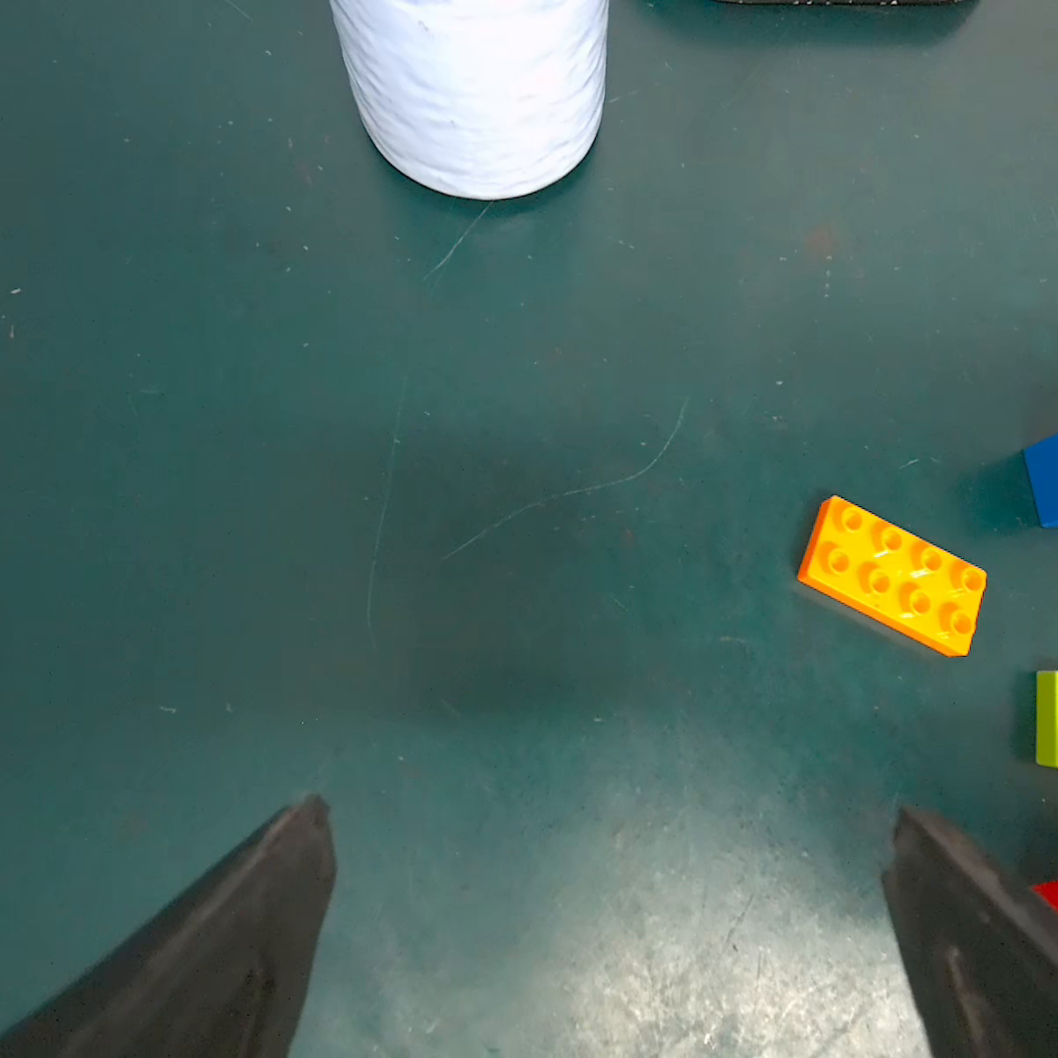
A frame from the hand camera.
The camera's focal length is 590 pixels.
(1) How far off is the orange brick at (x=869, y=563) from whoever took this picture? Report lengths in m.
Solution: 0.215 m.
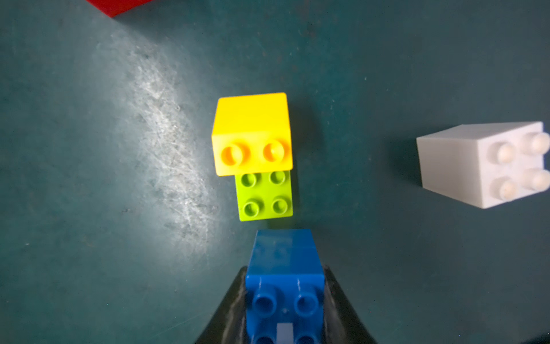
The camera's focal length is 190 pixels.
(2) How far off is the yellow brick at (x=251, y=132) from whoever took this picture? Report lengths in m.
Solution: 0.077 m.
